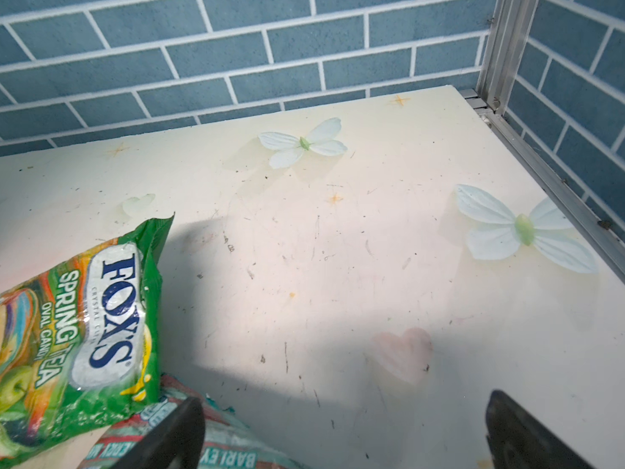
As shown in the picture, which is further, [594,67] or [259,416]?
[594,67]

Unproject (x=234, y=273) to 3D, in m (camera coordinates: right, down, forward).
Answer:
(-0.061, 0.030, 0.235)

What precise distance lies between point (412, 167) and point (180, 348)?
0.249 meters

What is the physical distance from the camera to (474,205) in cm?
23.8

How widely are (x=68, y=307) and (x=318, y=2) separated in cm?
36.6

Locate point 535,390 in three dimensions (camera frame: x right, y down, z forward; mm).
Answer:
(122, 80, 143)

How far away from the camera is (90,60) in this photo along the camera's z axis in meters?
0.392

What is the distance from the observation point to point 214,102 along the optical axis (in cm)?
42.4

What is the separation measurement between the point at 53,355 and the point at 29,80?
40.2cm

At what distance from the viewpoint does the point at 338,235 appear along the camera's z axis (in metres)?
0.242

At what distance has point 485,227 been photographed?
8.69 inches

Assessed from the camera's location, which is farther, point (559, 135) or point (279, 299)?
point (559, 135)

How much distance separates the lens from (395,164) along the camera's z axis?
29.2cm

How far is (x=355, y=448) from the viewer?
0.468 ft

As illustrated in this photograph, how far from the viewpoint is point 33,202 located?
35.8cm

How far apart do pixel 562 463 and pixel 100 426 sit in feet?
0.621

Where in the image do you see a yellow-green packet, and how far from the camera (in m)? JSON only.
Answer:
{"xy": [50, 344], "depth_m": 0.181}

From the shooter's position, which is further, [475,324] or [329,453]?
[475,324]
